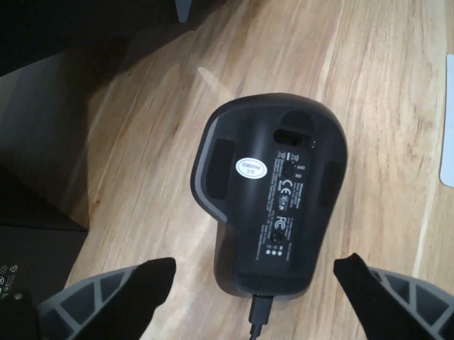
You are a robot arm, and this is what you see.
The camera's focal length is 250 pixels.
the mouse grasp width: 7.8 centimetres
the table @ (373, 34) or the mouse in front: the mouse
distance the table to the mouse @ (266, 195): 17.6 centimetres
